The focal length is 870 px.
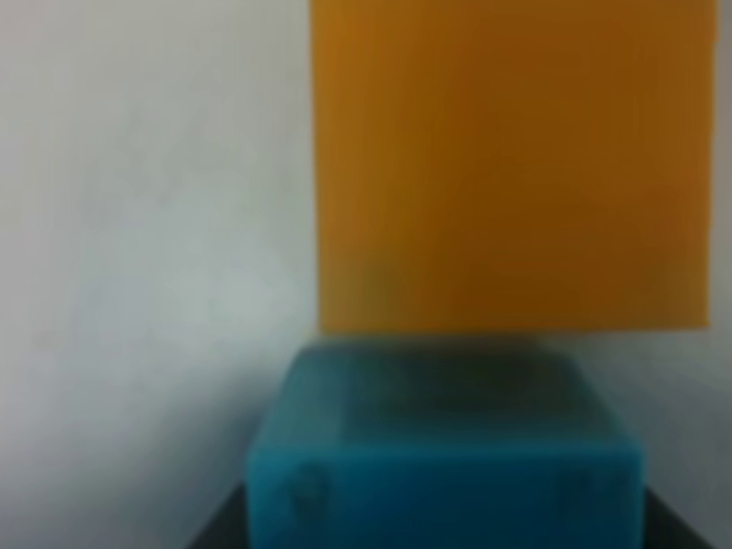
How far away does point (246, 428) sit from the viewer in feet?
0.418

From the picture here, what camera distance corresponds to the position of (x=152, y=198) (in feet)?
0.417

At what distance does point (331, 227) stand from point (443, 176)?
0.012m

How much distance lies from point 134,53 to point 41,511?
0.223 feet

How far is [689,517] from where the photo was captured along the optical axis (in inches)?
4.85

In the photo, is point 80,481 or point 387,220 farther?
point 80,481

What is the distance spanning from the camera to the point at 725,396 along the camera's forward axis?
12.2cm

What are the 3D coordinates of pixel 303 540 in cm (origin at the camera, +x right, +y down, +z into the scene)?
(-0.6, 2.7, 8.7)

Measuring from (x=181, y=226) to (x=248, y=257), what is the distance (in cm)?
1.1

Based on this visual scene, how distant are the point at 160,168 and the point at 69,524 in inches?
1.98

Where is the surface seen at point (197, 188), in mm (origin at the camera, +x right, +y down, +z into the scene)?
(-24, -12, 126)

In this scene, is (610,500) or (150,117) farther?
(150,117)

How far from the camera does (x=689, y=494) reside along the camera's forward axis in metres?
0.123

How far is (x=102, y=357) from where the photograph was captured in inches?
5.07

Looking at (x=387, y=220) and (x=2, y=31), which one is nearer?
(x=387, y=220)

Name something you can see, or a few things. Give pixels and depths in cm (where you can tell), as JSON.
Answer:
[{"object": "orange cube", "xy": [511, 139]}, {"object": "blue cube", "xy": [446, 488], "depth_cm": 8.6}]

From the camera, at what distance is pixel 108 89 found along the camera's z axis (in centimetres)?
12.7

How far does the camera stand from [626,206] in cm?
8.6
